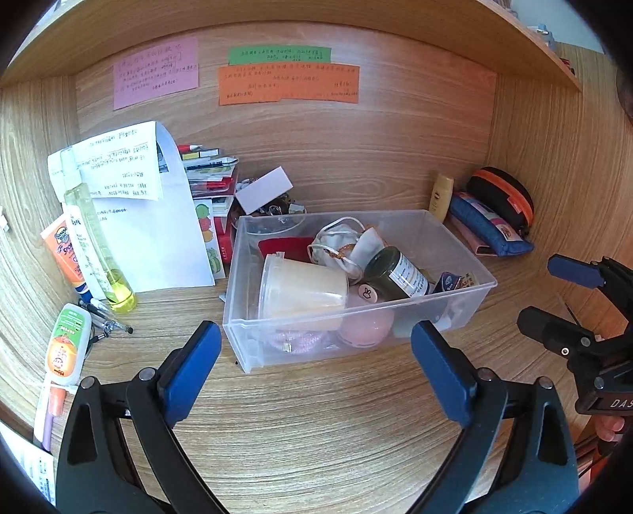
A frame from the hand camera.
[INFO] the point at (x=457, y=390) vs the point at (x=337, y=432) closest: point at (x=457, y=390)
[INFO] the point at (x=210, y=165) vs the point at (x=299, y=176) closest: point at (x=210, y=165)
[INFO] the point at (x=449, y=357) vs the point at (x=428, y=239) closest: point at (x=449, y=357)
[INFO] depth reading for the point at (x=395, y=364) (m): 0.211
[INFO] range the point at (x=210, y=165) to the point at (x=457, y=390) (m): 0.303
